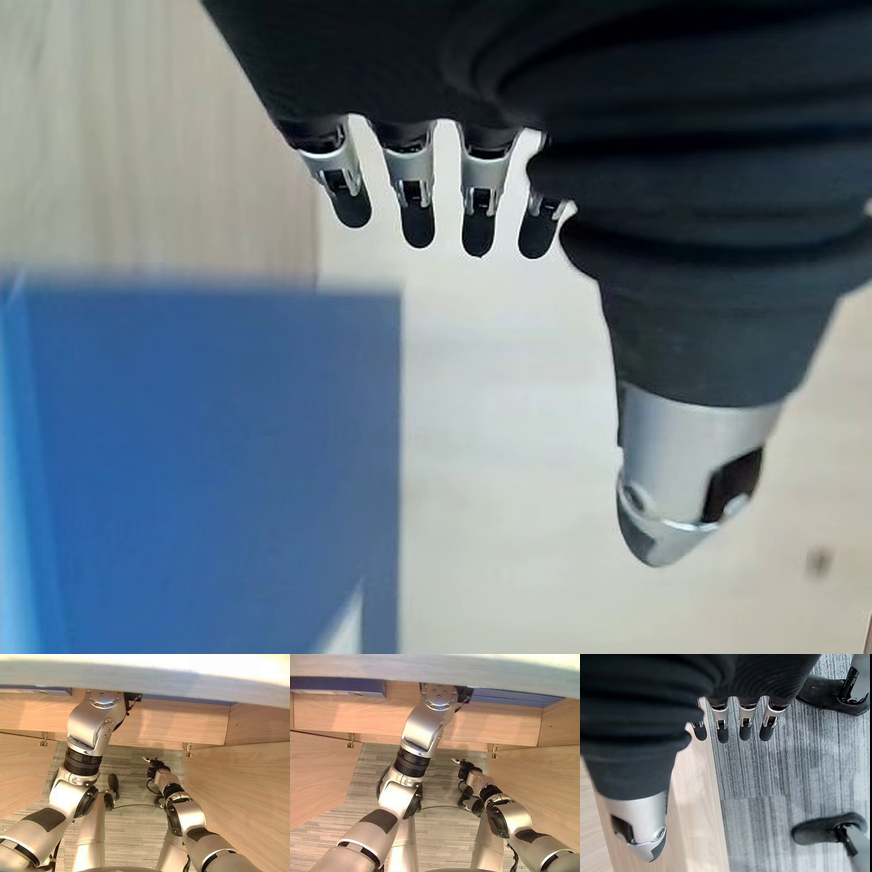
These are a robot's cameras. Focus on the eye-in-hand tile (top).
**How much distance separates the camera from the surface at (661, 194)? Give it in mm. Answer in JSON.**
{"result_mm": 47}

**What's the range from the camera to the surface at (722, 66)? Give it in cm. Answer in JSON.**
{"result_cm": 3.8}

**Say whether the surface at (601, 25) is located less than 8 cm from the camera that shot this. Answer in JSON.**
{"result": true}

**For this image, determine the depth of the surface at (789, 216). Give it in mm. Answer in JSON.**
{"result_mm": 43}

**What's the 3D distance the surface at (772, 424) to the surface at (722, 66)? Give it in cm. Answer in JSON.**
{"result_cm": 4.8}

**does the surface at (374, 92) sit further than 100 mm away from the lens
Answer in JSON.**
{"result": false}

